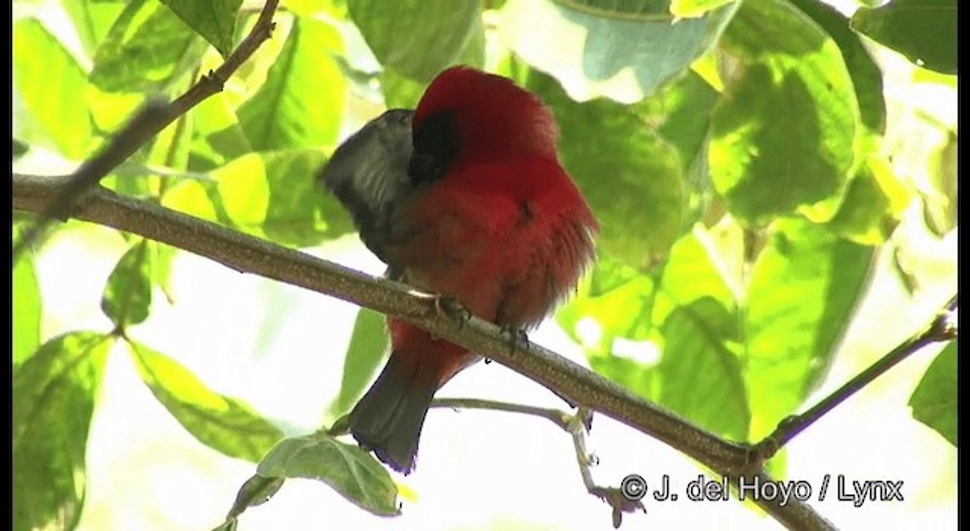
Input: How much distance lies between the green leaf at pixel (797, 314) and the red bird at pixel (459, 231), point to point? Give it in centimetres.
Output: 12.7cm
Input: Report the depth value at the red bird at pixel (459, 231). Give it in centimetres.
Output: 72.2cm
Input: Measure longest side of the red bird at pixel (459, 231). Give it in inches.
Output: 5.5in
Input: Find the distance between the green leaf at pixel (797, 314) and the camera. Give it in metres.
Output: 0.658m
